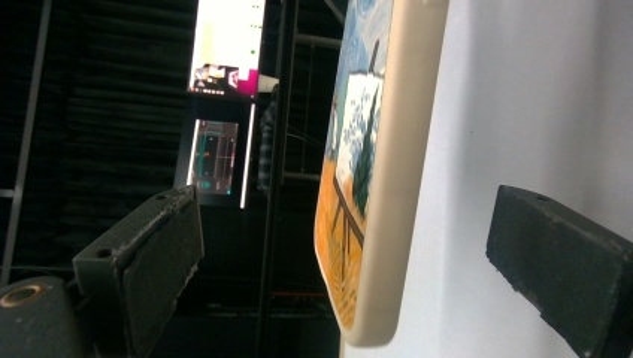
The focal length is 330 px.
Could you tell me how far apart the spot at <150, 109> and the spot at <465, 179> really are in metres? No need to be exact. The distance from the spot at <150, 109> to the spot at <465, 179> is 2.5 meters.
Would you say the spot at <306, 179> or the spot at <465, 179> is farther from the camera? In this photo, of the spot at <306, 179> and the spot at <465, 179>, the more distant one is the spot at <306, 179>.
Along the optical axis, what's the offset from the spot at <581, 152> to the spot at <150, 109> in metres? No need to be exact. The spot at <150, 109> is farther from the camera than the spot at <581, 152> by 2.1 meters.
